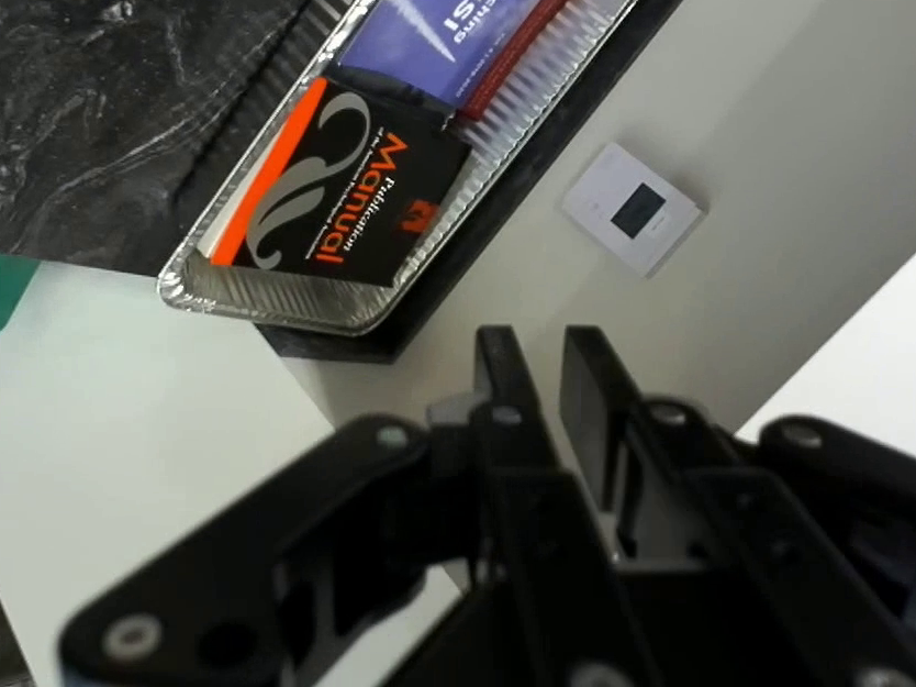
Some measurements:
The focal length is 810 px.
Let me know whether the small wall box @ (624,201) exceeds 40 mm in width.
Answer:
Yes.
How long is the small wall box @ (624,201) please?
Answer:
121 mm.
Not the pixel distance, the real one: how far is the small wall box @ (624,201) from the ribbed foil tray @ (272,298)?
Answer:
359 mm.
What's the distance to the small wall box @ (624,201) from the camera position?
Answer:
796 mm.
